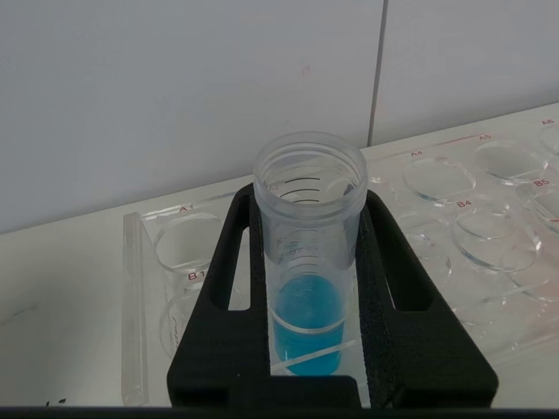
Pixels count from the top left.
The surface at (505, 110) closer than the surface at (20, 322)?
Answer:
No.
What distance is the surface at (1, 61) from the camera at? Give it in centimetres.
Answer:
20.1
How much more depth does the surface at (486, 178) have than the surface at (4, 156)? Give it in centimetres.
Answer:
5.2
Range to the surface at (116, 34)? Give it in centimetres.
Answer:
20.9
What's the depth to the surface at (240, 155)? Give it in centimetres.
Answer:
29.4
